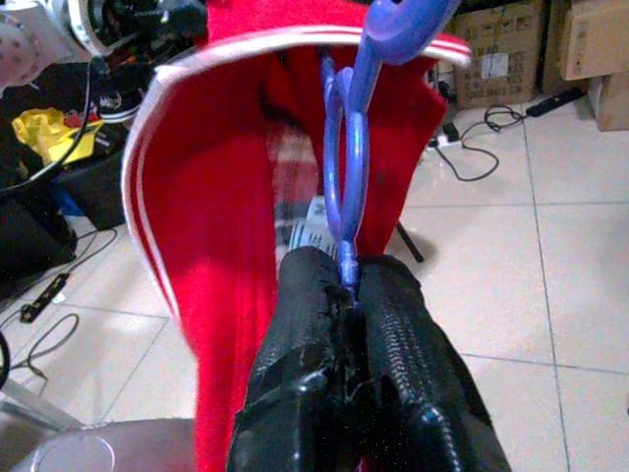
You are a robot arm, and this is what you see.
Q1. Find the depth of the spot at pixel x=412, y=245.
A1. about 1102 mm

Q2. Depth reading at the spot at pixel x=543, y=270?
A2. about 978 mm

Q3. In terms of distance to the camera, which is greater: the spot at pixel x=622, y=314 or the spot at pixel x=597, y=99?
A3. the spot at pixel x=597, y=99

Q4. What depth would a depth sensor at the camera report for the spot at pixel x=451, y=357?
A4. about 62 mm

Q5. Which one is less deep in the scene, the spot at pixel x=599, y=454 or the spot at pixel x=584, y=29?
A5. the spot at pixel x=599, y=454

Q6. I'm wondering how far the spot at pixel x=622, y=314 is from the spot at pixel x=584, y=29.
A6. about 799 mm

